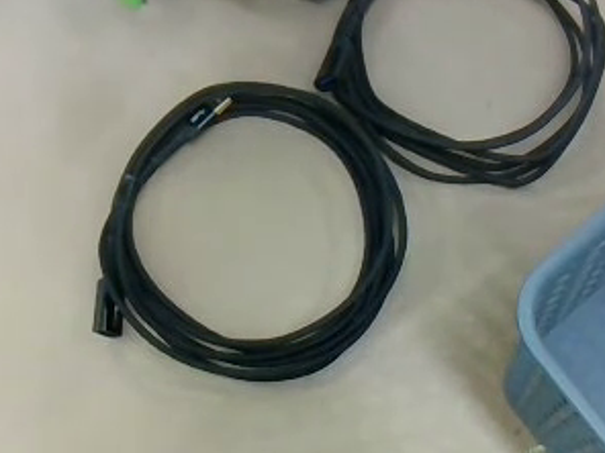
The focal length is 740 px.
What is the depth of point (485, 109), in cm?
40.9
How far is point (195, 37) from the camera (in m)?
0.453
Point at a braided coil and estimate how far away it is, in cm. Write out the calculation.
Pixel: (258, 233)
Endpoints: (206, 370), (309, 92)
Size in pixels = sqrt((309 - 206)^2 + (370 - 92)^2) = 296 px
Physical size: about 16.4 cm
Depth = focal length * physical size / size in pixels = 740 * 16.4 / 296 = 41.0 cm
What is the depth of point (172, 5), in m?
0.465
